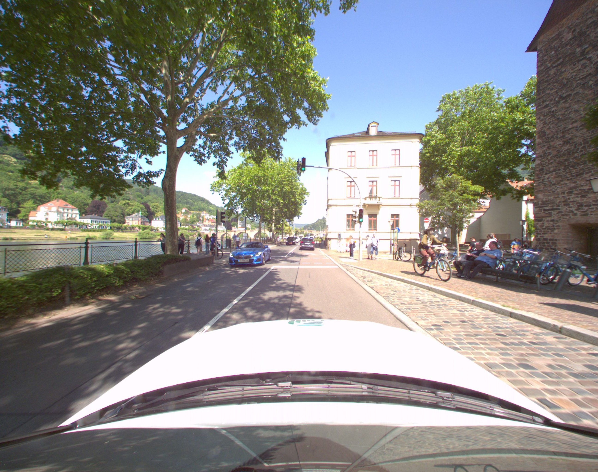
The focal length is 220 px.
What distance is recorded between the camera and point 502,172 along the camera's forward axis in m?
30.7

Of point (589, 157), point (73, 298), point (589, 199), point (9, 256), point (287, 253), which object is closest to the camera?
point (73, 298)

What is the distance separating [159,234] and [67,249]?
5.46 metres

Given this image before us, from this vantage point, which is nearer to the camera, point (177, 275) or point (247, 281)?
point (247, 281)

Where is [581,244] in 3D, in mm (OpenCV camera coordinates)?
(15783, 530, 12711)

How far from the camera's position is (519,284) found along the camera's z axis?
6742 millimetres

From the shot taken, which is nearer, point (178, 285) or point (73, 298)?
point (73, 298)

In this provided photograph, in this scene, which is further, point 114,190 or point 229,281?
point 114,190

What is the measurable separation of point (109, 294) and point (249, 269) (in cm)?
539

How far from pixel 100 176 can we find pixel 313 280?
11743 millimetres

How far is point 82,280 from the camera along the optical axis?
541 centimetres

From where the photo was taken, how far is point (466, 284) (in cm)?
624

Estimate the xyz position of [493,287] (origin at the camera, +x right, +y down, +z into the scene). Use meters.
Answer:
(5.06, 1.40, 5.95)

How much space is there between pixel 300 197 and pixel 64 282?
94.0 feet

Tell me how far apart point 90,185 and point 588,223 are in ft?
84.9

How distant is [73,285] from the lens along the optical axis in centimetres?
528

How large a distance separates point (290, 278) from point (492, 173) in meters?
36.8

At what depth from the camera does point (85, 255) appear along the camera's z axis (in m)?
9.66

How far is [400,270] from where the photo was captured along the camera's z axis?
352 inches

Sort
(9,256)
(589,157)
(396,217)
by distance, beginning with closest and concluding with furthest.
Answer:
(589,157)
(9,256)
(396,217)

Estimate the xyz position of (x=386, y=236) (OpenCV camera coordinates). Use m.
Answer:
(10.25, 0.23, 27.43)

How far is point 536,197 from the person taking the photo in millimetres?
14315

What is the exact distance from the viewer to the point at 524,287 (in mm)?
6333
